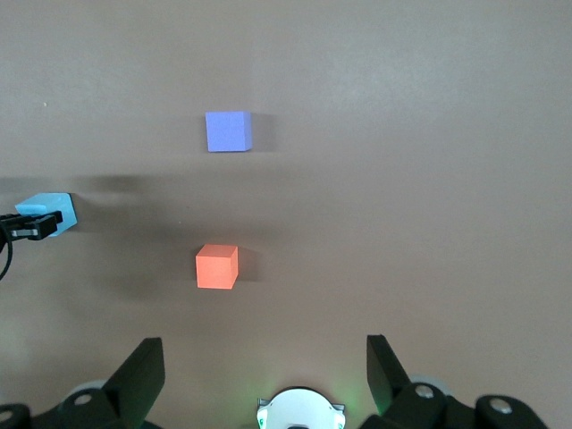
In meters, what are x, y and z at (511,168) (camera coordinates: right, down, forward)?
(0.371, -0.079, 0.569)

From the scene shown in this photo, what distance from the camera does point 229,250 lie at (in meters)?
0.628

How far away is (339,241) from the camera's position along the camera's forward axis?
63.0cm

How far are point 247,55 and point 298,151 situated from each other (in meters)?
0.174

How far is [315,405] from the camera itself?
2.295ft

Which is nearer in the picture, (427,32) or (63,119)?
(427,32)

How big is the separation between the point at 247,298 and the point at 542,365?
1.941 ft

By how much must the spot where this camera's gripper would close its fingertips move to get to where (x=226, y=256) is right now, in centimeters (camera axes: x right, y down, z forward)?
(-9.7, 1.0, 44.2)

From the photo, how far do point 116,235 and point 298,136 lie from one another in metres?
0.396

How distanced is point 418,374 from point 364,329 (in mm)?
153

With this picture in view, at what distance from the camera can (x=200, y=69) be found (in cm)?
56.4

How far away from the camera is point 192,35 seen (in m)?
0.550

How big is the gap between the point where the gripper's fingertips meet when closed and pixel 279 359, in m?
0.600

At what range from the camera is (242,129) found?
53.0 cm

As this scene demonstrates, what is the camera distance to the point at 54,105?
600 millimetres

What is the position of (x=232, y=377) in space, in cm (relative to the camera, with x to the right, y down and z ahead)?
(-11.9, 34.6, 73.6)

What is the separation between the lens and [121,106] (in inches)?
23.31

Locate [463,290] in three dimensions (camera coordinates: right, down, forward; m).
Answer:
(0.324, 0.137, 0.637)

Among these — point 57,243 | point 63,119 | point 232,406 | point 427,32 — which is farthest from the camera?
point 232,406

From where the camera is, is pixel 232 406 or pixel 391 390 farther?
pixel 232 406

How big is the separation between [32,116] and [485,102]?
771mm

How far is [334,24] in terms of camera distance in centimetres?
53.0

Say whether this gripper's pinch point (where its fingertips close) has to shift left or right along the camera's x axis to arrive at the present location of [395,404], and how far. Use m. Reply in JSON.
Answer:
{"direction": "right", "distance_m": 0.042}

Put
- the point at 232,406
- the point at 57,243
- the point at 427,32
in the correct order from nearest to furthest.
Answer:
the point at 427,32 < the point at 57,243 < the point at 232,406

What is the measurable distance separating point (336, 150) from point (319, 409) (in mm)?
516

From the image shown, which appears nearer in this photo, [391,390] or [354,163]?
[391,390]

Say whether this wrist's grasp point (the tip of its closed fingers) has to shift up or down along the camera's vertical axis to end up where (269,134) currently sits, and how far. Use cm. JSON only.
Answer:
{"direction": "up", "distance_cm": 19.8}
